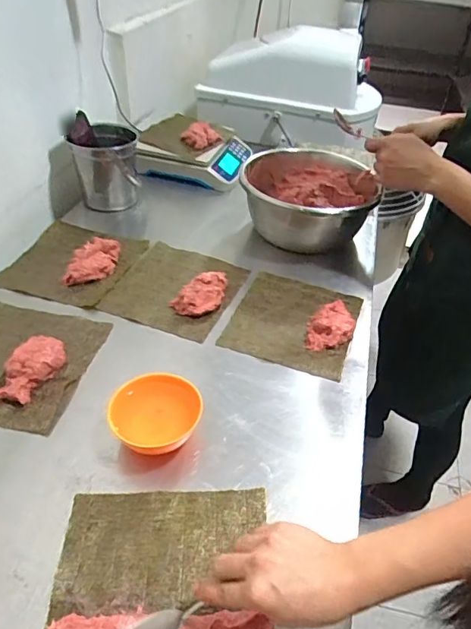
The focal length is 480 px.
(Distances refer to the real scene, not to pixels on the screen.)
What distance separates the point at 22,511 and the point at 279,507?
269 mm

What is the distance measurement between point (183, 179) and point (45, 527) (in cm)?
77.1

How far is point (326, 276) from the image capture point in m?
0.846

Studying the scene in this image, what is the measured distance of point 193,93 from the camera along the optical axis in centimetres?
139.5

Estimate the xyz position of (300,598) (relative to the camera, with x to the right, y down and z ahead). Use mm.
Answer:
(49, 213, 350)

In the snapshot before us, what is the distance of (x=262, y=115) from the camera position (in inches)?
54.80

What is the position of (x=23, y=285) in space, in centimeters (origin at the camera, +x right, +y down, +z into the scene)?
(-33.4, -4.5, 77.9)

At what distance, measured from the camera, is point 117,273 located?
817 mm

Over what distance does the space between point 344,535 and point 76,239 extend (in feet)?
2.163

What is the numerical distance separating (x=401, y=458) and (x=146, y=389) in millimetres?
1126

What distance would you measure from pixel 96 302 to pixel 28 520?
0.348 m

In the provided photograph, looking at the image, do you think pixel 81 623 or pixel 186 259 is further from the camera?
pixel 186 259

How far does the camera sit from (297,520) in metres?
0.499

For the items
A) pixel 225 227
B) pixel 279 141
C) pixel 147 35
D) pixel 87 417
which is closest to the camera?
pixel 87 417

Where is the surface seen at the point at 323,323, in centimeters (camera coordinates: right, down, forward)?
(13.2, 1.4, 70.5)

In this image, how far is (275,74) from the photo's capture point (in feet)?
4.215

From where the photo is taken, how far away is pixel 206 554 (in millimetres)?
473

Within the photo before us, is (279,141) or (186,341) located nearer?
(186,341)

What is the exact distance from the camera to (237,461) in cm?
55.6

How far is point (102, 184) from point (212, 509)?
679 millimetres

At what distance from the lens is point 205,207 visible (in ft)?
3.547

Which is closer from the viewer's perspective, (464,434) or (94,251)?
(94,251)

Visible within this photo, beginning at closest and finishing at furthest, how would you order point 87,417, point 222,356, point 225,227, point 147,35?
point 87,417 < point 222,356 < point 225,227 < point 147,35
